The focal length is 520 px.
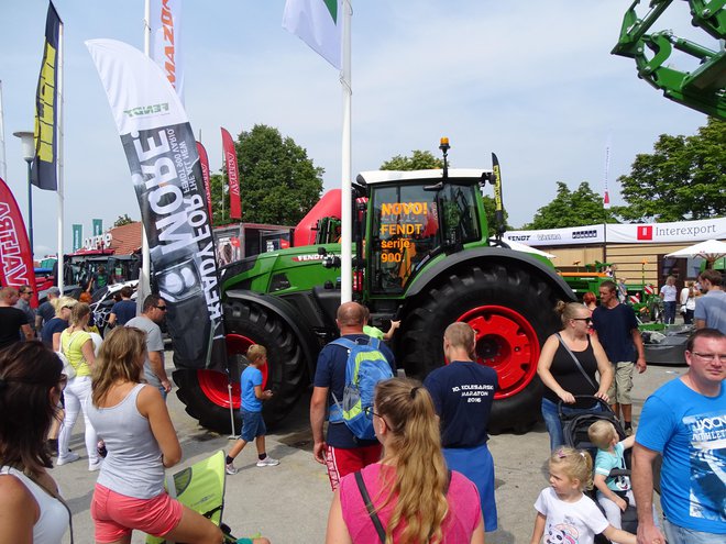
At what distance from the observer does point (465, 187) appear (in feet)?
18.5

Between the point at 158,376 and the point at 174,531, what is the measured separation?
2.41m

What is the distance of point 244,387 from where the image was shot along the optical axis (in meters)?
4.50

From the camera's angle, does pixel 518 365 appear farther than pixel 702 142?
No

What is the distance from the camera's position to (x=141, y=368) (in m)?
2.38

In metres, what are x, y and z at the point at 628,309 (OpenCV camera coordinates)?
(2.61, 0.37, 5.07)

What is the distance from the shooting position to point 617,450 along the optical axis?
2982mm

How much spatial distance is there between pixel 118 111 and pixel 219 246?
1233 cm

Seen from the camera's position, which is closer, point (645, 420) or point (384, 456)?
point (384, 456)

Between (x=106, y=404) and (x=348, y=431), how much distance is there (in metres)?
1.23

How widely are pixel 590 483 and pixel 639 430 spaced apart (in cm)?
77

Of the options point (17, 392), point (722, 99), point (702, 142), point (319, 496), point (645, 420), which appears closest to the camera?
point (17, 392)

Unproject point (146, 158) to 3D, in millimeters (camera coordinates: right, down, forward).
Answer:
(-1970, -1033, 4711)

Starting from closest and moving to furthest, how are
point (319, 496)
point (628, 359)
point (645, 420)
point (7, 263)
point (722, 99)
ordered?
point (645, 420) < point (319, 496) < point (628, 359) < point (722, 99) < point (7, 263)

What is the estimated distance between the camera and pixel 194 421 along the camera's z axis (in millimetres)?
5812

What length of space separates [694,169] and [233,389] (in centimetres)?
2608

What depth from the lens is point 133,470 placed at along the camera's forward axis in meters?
2.24

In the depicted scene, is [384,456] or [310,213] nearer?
[384,456]

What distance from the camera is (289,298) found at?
19.5ft

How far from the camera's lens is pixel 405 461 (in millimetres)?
1410

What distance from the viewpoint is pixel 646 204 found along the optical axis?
25719 millimetres

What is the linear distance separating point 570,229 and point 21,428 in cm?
2172

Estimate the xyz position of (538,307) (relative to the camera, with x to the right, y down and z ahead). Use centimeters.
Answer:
(173, 35, 509)
